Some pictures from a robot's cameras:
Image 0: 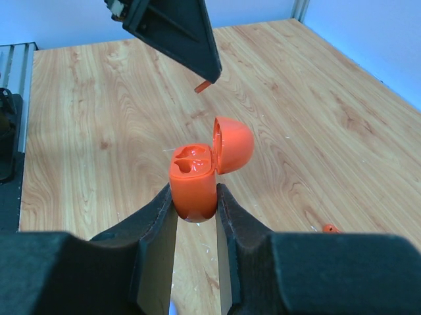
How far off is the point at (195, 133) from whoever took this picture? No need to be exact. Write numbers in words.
forty-four centimetres

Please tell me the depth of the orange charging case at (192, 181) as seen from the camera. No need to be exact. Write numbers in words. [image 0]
ten centimetres

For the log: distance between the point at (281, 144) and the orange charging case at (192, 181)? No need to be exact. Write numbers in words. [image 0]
thirty-five centimetres

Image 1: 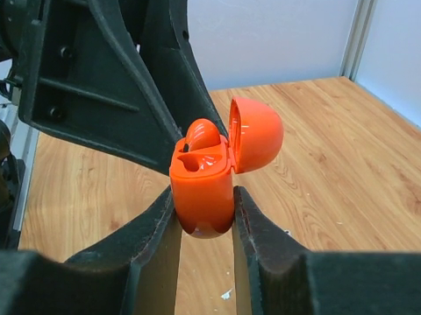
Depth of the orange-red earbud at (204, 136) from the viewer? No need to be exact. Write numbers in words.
thirteen centimetres

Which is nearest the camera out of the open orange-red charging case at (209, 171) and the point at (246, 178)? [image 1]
the open orange-red charging case at (209, 171)

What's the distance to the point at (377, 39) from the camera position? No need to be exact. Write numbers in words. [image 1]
seventy-eight centimetres

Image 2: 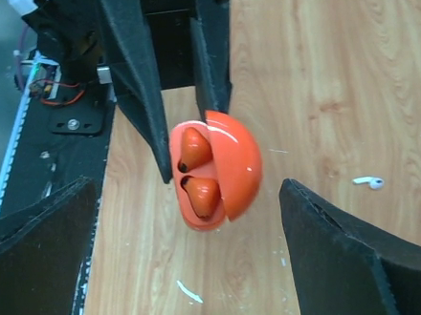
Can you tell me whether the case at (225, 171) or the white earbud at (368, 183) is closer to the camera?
the case

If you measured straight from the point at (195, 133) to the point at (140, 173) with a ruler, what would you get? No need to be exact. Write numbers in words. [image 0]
twelve centimetres

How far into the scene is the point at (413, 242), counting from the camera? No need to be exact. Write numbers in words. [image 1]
forty-four centimetres

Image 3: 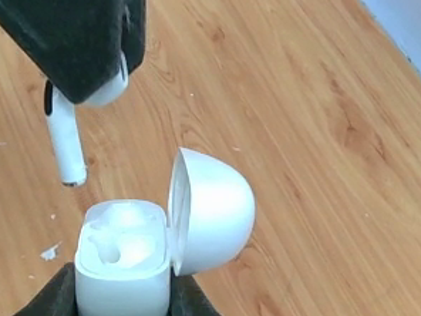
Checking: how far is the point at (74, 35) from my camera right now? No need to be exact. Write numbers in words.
eleven centimetres

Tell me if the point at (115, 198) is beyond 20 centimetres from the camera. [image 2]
yes

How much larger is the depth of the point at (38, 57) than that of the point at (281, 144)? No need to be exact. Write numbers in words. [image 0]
thirteen centimetres

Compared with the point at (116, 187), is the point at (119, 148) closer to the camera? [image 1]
yes

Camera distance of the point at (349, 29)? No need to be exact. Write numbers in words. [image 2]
fifty-four centimetres

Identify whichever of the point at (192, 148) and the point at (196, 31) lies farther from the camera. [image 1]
the point at (196, 31)

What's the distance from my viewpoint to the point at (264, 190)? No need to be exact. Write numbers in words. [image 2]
forty-four centimetres

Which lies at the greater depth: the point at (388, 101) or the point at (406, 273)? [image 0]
the point at (388, 101)

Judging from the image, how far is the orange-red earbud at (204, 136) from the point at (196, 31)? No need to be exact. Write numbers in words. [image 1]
sixty-four centimetres

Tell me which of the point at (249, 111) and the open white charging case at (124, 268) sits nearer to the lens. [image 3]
the open white charging case at (124, 268)

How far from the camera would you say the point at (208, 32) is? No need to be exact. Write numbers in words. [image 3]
fifty-six centimetres

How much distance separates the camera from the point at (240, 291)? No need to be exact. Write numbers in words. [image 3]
thirty-nine centimetres

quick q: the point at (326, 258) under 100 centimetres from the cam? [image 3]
yes

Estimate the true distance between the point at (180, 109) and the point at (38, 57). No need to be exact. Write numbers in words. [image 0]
thirty-seven centimetres

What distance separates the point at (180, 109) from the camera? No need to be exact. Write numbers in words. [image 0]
forty-seven centimetres

